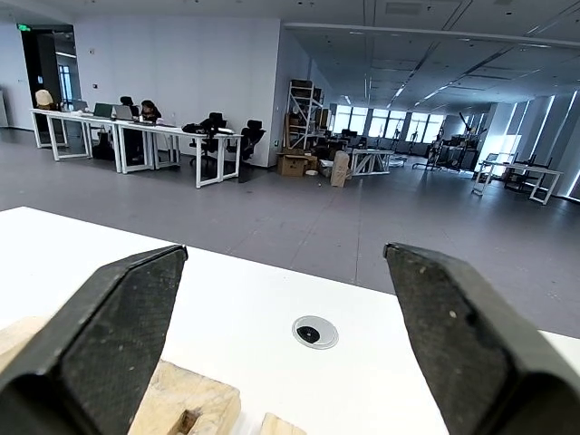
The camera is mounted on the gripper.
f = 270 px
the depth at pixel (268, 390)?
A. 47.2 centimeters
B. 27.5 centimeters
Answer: B
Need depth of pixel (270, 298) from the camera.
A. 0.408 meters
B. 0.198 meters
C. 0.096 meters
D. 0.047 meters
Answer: A
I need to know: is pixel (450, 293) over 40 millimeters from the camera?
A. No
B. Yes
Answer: B
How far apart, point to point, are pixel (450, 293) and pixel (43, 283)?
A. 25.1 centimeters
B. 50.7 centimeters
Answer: B
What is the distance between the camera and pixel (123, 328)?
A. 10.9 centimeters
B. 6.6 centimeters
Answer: B
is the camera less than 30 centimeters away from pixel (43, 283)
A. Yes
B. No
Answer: B
